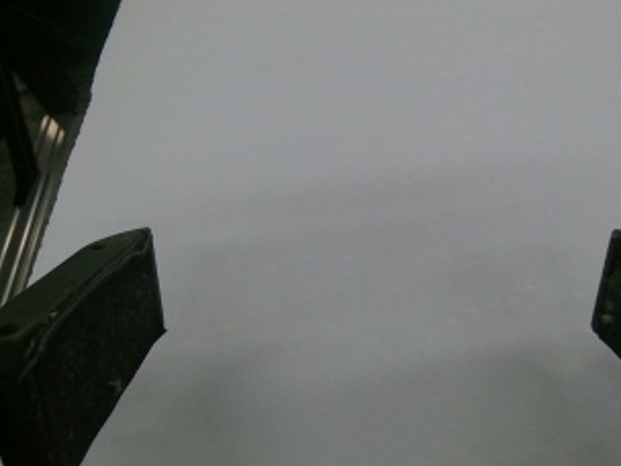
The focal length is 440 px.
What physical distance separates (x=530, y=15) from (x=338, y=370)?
175 mm

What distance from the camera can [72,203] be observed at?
0.572 ft

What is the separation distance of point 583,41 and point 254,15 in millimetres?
151

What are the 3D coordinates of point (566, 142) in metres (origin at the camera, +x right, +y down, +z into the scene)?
(0.090, -0.032, 0.151)

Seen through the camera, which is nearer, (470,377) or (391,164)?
(470,377)

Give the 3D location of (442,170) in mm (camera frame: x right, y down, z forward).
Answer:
(46, -22, 154)

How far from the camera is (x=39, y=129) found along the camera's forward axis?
101.6cm

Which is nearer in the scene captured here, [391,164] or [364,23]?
[391,164]

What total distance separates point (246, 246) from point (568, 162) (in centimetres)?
11.3

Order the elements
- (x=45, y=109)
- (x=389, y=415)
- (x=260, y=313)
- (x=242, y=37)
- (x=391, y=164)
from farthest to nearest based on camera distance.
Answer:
(x=45, y=109), (x=242, y=37), (x=391, y=164), (x=260, y=313), (x=389, y=415)

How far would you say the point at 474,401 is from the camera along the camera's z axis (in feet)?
0.368

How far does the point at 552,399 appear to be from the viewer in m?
0.109

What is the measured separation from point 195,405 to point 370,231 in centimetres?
7.4

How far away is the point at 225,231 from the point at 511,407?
0.102m

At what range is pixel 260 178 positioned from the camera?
165 mm

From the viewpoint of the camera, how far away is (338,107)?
17.9 centimetres

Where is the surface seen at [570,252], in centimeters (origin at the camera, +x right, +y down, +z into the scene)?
(7.8, 0.6, 12.9)

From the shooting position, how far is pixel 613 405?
0.105 m

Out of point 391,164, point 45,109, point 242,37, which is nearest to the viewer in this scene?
point 391,164

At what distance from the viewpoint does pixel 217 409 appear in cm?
12.3

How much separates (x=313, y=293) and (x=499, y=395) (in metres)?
0.059

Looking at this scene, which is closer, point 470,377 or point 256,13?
point 470,377

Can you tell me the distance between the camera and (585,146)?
5.85 inches
